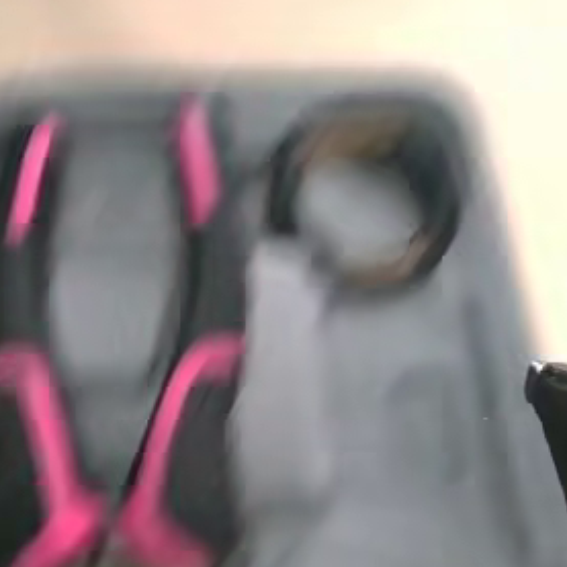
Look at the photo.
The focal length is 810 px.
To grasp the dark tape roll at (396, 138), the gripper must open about 0.046 m.
